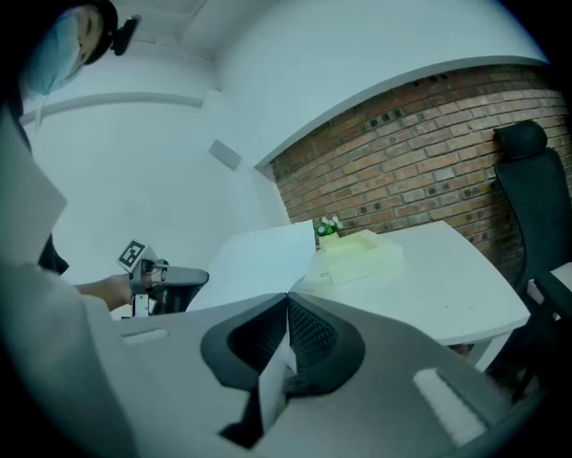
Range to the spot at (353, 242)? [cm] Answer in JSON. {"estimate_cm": 65.6}
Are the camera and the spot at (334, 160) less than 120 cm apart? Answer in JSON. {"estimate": true}
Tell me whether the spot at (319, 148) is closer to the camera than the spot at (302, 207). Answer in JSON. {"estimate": true}
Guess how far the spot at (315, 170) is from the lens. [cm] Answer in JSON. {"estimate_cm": 77.7}
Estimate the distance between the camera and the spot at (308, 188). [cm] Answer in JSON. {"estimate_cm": 83.6}
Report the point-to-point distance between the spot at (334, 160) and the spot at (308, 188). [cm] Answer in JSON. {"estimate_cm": 23.1}
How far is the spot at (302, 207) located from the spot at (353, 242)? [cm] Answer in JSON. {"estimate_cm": 40.3}
